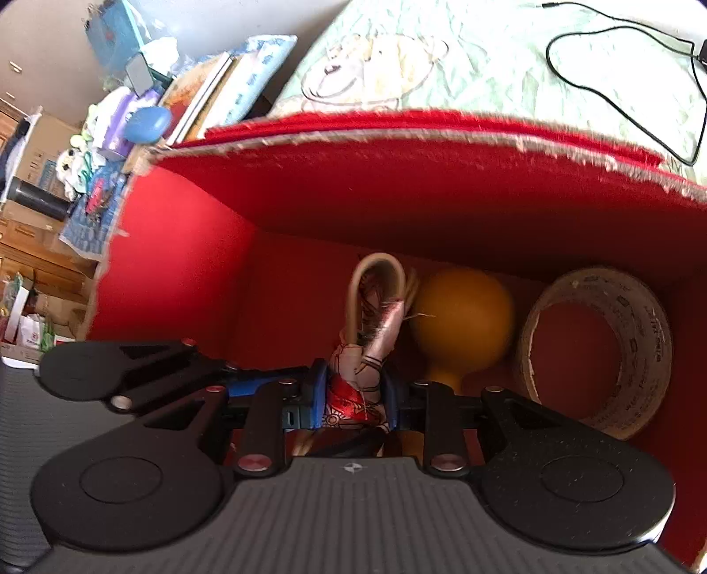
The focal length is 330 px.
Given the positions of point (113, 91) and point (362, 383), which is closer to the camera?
point (362, 383)

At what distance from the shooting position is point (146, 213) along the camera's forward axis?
0.17 meters

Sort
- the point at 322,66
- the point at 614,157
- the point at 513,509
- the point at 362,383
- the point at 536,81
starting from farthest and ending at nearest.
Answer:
the point at 322,66
the point at 536,81
the point at 362,383
the point at 614,157
the point at 513,509

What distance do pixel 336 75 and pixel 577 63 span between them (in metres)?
0.24

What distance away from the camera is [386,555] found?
1.37 inches

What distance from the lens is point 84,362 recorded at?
0.318ft

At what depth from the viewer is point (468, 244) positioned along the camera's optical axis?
0.530 feet

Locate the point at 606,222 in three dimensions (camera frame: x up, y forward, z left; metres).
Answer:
(0.023, 0.092, -0.091)

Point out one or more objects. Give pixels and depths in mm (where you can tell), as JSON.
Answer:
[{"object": "thin black cable", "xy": [619, 95]}, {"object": "pale printed cloth", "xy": [464, 58], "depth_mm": 241}]

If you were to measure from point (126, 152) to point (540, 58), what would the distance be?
23.65 inches

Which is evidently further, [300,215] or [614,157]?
[300,215]

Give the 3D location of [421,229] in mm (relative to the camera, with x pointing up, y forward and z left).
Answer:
(28, 164, -34)

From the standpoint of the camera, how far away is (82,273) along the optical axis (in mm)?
1625

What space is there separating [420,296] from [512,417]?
0.09m

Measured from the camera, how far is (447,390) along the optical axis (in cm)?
8.7

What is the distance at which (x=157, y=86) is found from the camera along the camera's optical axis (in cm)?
42.0

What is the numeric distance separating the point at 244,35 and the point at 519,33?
46.7 centimetres

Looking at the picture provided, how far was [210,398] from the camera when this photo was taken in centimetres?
7.9
